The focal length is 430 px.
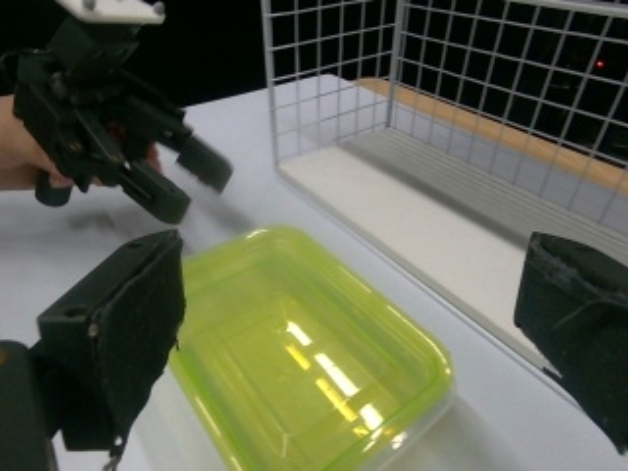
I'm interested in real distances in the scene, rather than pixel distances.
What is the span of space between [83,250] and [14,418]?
12.89 inches

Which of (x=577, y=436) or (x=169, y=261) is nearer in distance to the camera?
(x=169, y=261)

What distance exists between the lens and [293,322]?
10.99 inches

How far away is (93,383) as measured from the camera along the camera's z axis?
0.205 feet

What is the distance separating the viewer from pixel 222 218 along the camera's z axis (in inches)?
14.68

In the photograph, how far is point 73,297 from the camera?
0.065 metres

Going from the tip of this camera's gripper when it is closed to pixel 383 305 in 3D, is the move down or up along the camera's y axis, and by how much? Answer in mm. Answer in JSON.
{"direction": "down", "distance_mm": 30}

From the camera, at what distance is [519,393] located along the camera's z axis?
240mm

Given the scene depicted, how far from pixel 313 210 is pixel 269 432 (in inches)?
8.06

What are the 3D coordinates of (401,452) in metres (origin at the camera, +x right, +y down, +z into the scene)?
(0.043, 0.107, 0.210)

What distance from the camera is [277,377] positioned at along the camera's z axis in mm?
247

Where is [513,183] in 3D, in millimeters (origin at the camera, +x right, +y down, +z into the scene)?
(182, -48, 391)

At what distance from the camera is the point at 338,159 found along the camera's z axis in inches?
16.93

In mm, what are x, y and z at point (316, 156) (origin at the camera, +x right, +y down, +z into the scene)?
(3, -81, 435)

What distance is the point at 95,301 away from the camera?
0.064 metres

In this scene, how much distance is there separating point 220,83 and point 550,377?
1142 millimetres

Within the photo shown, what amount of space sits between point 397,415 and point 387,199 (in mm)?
223

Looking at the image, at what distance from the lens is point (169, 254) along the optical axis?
84 mm

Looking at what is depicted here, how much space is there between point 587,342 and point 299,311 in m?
0.222

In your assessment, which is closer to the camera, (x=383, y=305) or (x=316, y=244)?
(x=383, y=305)

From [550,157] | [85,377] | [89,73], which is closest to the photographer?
[85,377]

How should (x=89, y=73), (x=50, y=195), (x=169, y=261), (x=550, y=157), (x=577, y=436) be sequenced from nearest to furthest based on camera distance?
(x=169, y=261) → (x=577, y=436) → (x=89, y=73) → (x=50, y=195) → (x=550, y=157)

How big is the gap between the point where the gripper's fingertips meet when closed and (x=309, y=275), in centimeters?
15.4

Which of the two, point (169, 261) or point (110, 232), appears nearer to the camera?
point (169, 261)

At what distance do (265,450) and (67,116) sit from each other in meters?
0.212

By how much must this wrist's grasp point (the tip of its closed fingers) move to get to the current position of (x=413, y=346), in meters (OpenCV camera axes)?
(0.041, 0.047, 0.095)

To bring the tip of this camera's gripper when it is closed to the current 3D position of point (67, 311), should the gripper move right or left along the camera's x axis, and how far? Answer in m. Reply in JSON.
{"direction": "left", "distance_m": 0.043}
